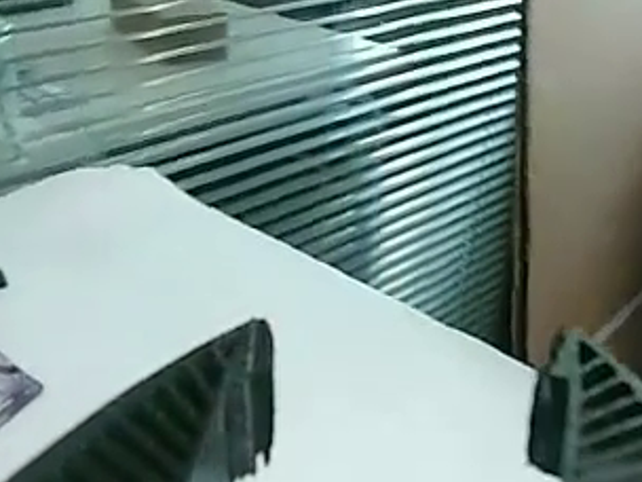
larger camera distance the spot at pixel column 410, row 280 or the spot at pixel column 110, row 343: the spot at pixel column 410, row 280
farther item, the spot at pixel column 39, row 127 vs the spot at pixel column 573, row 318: the spot at pixel column 573, row 318
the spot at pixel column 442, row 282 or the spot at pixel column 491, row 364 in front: the spot at pixel column 491, row 364
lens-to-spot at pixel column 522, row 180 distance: 113 centimeters
